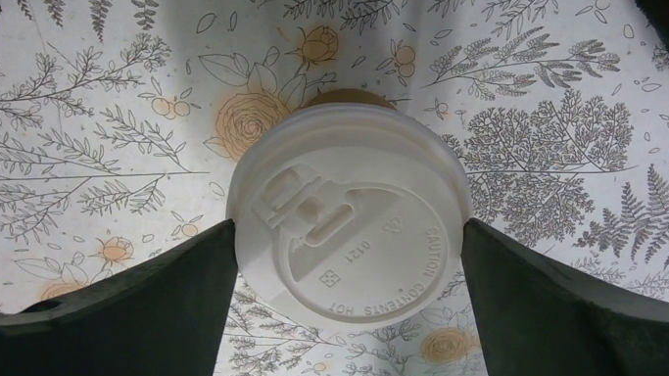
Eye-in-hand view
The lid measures 8 cm across.
